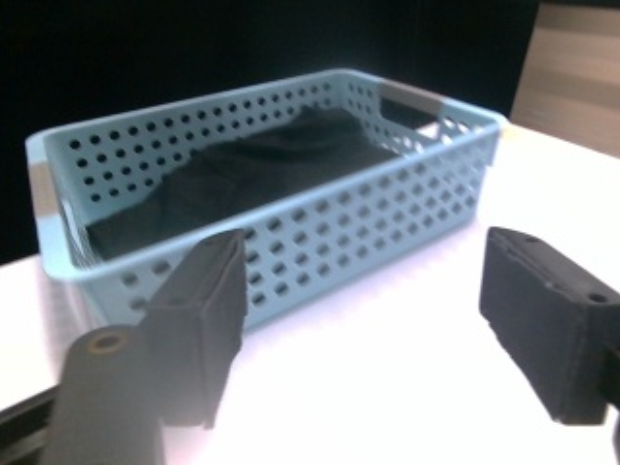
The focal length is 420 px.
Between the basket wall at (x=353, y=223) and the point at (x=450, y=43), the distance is 45.4in.
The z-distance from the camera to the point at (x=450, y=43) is 47.1in.
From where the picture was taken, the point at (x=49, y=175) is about 10.5in away.
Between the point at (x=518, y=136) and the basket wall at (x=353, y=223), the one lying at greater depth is the point at (x=518, y=136).
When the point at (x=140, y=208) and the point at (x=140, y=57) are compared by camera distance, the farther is the point at (x=140, y=57).
